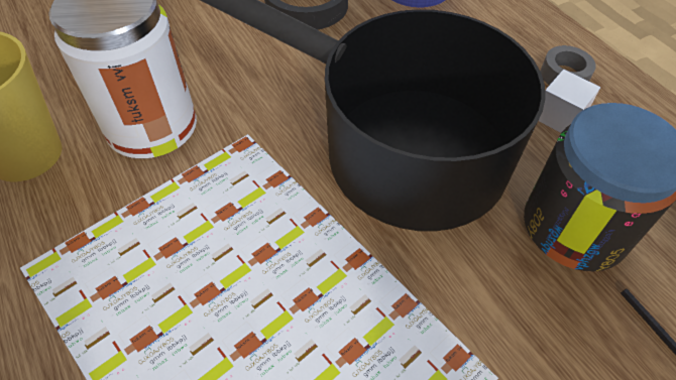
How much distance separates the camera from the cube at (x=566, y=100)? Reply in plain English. Approximately 18.9 in.
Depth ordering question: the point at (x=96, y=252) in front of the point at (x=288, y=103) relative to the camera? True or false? true
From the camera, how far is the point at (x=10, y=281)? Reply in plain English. I'd estimate 16.3 in.
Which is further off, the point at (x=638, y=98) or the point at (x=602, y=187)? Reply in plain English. My answer is the point at (x=638, y=98).
